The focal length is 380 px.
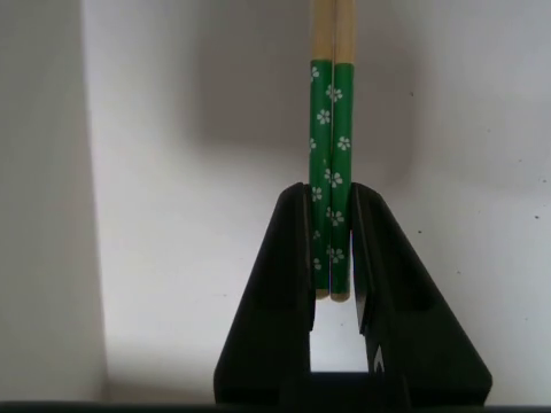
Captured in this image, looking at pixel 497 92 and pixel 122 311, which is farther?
pixel 122 311

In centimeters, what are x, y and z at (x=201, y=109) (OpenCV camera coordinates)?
(-2.8, -3.8, 14.8)

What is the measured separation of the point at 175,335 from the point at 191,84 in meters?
0.12

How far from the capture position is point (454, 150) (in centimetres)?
14.4

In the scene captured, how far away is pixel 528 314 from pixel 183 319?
0.16 meters

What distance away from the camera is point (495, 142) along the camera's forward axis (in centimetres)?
14.0

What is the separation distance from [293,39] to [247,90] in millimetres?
25

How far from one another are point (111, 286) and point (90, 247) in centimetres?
2.4

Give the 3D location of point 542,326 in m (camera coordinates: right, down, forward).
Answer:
(0.124, 0.056, 0.165)

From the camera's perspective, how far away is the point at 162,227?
169 millimetres

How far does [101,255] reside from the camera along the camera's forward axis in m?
0.18

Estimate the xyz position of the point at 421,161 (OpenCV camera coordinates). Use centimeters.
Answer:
(5.9, -1.8, 14.7)

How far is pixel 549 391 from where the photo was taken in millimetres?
178

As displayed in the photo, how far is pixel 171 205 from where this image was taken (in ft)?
0.54

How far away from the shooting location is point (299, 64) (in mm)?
137

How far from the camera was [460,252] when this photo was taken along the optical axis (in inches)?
6.25

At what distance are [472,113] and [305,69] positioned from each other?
0.07m

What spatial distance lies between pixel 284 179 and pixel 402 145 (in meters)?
0.05

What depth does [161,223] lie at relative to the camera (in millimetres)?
168
